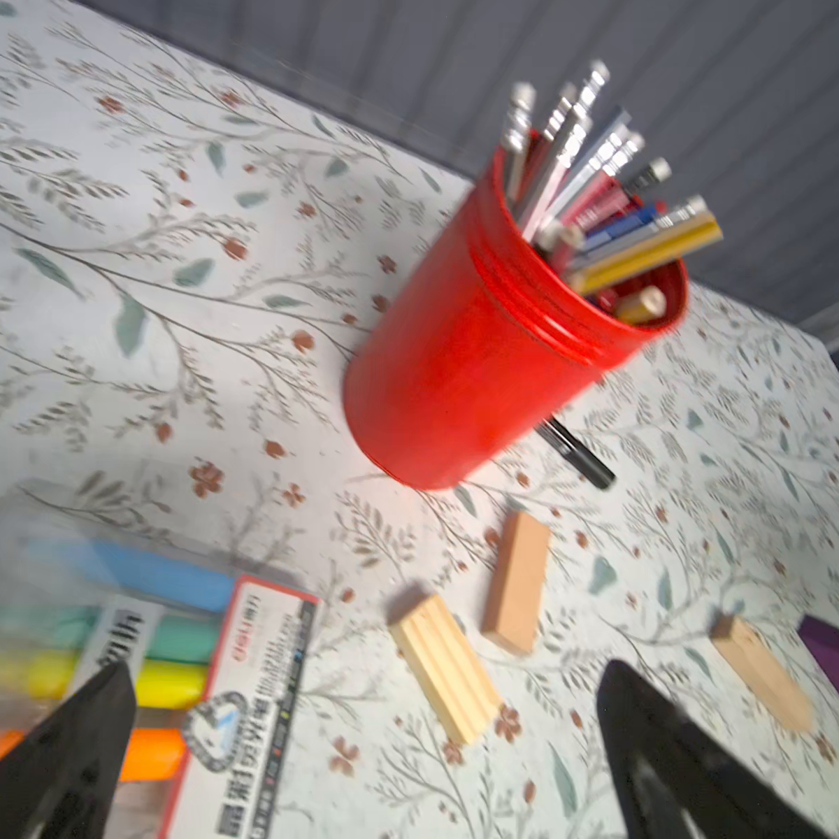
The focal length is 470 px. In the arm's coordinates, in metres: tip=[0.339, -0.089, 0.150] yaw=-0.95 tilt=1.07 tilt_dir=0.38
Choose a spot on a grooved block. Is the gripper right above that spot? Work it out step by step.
Grooved block: at (427, 633)
Spot straight below the gripper: (244, 714)
Gap right in the image ≈ 0.088 m
Gap up in the image ≈ 0.033 m
Image right, in the arm's axes = (cos(yaw), sin(yaw)) = (cos(-0.95), sin(-0.95)) = (0.582, -0.813)
Image up, in the arm's axes = (-sin(yaw), cos(yaw)) = (0.813, 0.582)
Move = gap right · image right + gap up · image up = 0.088 · (0.582, -0.813) + 0.033 · (0.813, 0.582) = (0.078, -0.052) m
New position = tip + move = (0.339, -0.089) + (0.078, -0.052) = (0.417, -0.141) m
Distance to move = √(0.078² + (-0.052)²) = 0.094 m
Lined up (within 0.02 m)? 0.094 ≥ 0.02, so no
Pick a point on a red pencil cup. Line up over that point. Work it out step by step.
Red pencil cup: at (487, 345)
Spot straight below the gripper: (244, 714)
Gap right in the image ≈ 0.065 m
Gap up in the image ≈ 0.118 m
Image right, in the arm's axes = (cos(yaw), sin(yaw)) = (cos(-0.95), sin(-0.95)) = (0.582, -0.813)
Image up, in the arm's axes = (-sin(yaw), cos(yaw)) = (0.813, 0.582)
Move = gap right · image right + gap up · image up = 0.065 · (0.582, -0.813) + 0.118 · (0.813, 0.582) = (0.134, 0.016) m
New position = tip + move = (0.339, -0.089) + (0.134, 0.016) = (0.473, -0.073) m
Distance to move = √(0.134² + 0.016²) = 0.135 m
Lined up already (within 0.02 m)? 0.135 ≥ 0.02, so no
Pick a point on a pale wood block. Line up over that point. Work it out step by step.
Pale wood block: at (739, 644)
Spot straight below the gripper: (244, 714)
Gap right in the image ≈ 0.339 m
Gap up in the image ≈ 0.038 m
Image right, in the arm's axes = (cos(yaw), sin(yaw)) = (cos(-0.95), sin(-0.95)) = (0.582, -0.813)
Image up, in the arm's axes = (-sin(yaw), cos(yaw)) = (0.813, 0.582)
Move = gap right · image right + gap up · image up = 0.339 · (0.582, -0.813) + 0.038 · (0.813, 0.582) = (0.228, -0.253) m
New position = tip + move = (0.339, -0.089) + (0.228, -0.253) = (0.567, -0.342) m
Distance to move = √(0.228² + (-0.253)²) = 0.341 m
Lined up already (within 0.02 m)? 0.341 ≥ 0.02, so no
